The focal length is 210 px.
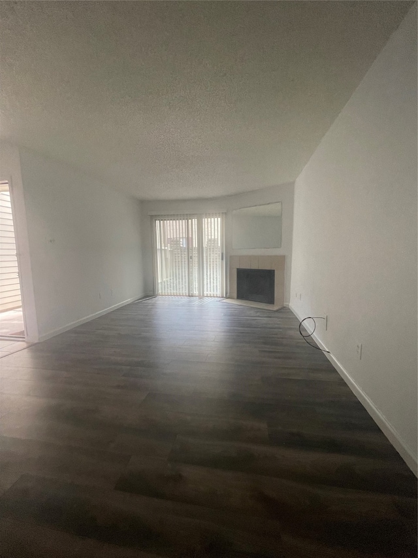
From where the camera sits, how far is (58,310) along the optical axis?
126 inches

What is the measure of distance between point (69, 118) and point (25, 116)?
38 cm

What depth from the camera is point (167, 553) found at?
32.5 inches

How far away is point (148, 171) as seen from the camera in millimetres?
3475

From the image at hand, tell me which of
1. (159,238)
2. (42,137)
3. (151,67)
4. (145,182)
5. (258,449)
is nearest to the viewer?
(258,449)

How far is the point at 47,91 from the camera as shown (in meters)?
1.73

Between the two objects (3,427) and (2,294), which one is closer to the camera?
(3,427)

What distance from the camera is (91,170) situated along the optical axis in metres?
3.46

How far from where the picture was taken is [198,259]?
18.1 feet

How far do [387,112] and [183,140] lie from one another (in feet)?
6.38

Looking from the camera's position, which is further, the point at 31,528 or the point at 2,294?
the point at 2,294

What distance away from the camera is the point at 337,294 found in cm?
207

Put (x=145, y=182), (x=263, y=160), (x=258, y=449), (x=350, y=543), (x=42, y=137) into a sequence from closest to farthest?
(x=350, y=543) → (x=258, y=449) → (x=42, y=137) → (x=263, y=160) → (x=145, y=182)

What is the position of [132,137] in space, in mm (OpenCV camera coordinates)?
(-879, -1616, 2449)

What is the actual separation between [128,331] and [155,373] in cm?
135

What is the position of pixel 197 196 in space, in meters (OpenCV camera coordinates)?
(-0.27, -1.95, 5.07)

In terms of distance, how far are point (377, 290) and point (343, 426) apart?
934 millimetres

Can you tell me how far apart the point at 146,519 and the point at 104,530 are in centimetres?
17

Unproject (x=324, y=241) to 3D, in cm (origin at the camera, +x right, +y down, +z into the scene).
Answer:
(132, -42, 244)

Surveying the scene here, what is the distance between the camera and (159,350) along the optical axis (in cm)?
258

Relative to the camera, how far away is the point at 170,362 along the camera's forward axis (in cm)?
228

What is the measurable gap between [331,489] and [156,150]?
343cm

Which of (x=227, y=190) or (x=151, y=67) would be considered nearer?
(x=151, y=67)
